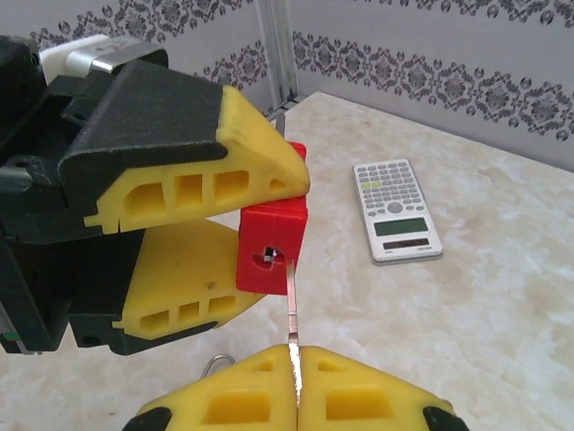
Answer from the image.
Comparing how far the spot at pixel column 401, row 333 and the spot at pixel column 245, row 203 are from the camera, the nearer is the spot at pixel column 245, row 203.
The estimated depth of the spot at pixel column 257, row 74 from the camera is 29 in.
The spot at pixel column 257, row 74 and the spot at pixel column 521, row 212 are 20 in apart.
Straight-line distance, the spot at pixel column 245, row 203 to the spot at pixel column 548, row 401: 13 in.
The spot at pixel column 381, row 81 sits 25 in from the camera.
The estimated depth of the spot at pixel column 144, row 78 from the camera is 5 in.
